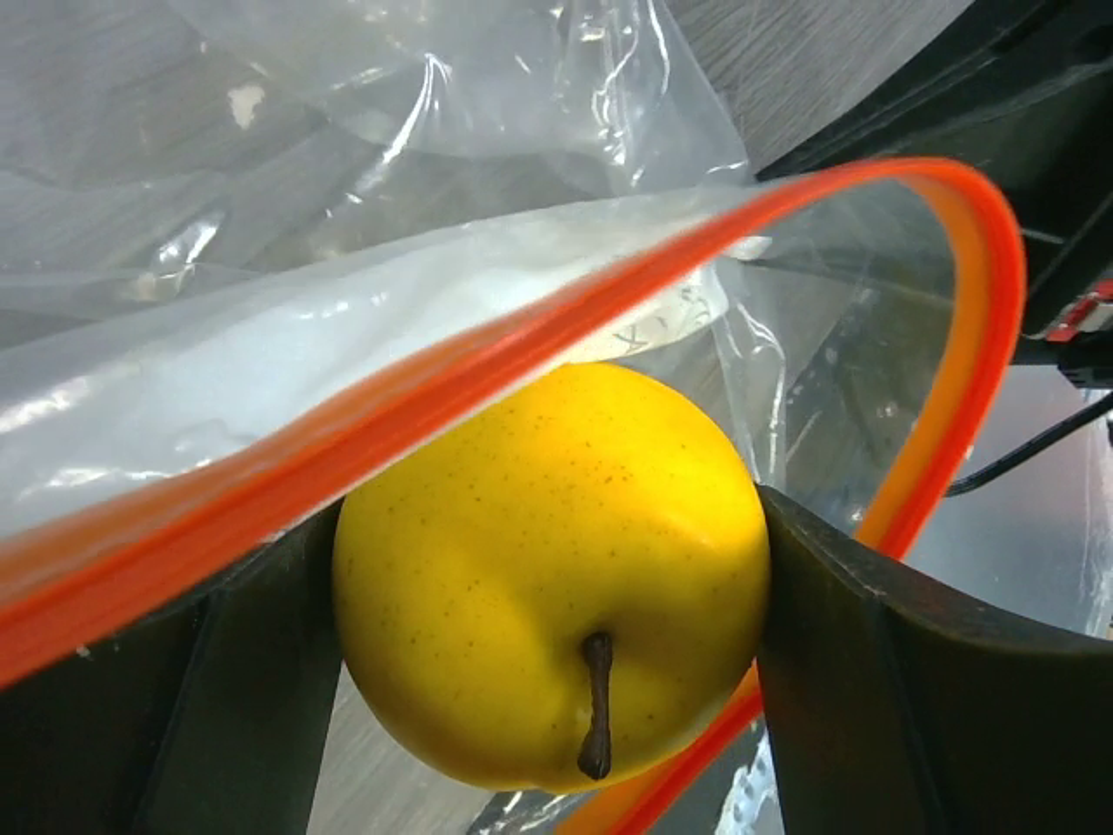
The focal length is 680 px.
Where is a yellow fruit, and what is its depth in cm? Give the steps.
Location: (588, 508)
Opposite edges: (368, 700), (751, 484)
Apparent size = √((751 - 368)² + (700 - 484)²) = 440 px
Real size ≈ 7.0 cm
Distance from the camera = focal length × real size / apparent size = 680 × 7.0 / 440 = 10.8 cm
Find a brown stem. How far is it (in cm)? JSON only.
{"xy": [597, 651], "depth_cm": 9.8}
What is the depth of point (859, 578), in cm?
9.2
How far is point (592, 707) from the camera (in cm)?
10.0
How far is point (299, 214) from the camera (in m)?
0.162
